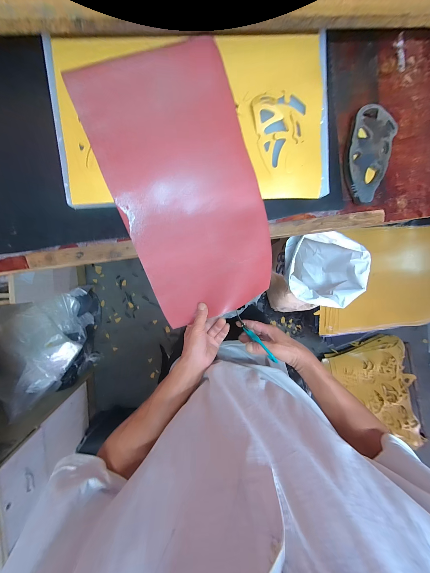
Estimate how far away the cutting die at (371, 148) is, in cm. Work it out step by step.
Edge pixels: (381, 105), (357, 204)
Physical size ≈ 25.9 cm
Size in pixels = √((381 - 357)² + (204 - 105)²) = 102 px
Focal length ≈ 200 px
Distance = focal length × physical size / size in pixels = 200 × 25.9 / 102 = 50.8 cm
